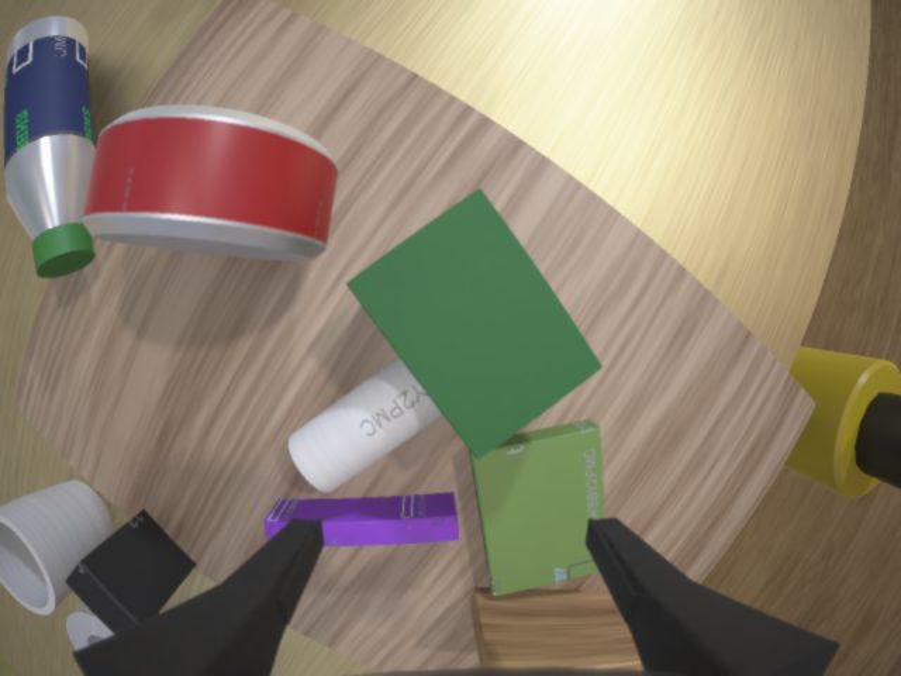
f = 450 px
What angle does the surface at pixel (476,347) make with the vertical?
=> 90 degrees
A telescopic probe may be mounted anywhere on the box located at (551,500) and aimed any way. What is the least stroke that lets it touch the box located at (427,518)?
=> 0.9 cm
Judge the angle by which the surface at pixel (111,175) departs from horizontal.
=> 15 degrees
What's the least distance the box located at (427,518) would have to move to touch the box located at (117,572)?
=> 6.2 cm
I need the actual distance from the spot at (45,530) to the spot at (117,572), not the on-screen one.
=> 4.1 cm
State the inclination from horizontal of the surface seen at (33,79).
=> 25 degrees
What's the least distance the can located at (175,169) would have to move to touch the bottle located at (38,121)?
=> 3.2 cm
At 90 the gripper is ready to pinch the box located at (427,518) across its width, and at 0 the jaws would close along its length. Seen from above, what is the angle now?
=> 4 degrees
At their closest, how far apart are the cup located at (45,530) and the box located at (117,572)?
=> 0.4 cm
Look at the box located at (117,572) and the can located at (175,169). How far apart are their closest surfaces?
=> 12.9 cm
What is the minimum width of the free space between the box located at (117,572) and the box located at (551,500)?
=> 14.6 cm
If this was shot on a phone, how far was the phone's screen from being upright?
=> 84 degrees
